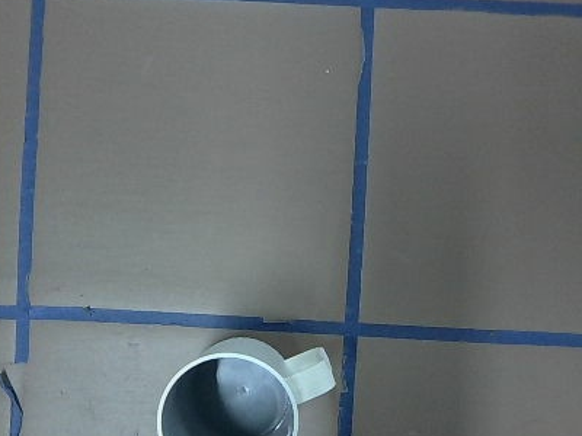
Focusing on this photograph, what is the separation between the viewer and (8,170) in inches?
19.47

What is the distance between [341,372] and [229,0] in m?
0.283

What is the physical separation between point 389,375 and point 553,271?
14.1cm

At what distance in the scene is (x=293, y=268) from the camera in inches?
19.28

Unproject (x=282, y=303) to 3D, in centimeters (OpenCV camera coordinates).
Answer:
(-0.6, 6.2, 48.9)

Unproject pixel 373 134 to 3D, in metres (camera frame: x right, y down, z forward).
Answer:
(0.060, -0.060, 0.493)

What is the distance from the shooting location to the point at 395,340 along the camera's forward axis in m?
0.487

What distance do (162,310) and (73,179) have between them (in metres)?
0.116

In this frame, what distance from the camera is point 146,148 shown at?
0.494m

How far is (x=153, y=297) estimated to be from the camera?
49.0 centimetres

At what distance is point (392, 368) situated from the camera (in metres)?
0.486

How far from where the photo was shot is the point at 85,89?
0.496 meters

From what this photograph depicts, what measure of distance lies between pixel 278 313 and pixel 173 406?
0.348 feet

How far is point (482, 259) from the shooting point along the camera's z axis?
0.488 meters

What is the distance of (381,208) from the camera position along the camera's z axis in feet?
1.610

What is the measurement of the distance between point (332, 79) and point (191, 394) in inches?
9.77

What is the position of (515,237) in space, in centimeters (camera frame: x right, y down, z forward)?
(16.3, 1.4, 48.9)

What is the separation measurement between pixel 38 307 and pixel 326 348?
21.3 cm

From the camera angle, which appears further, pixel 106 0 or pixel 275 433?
pixel 106 0
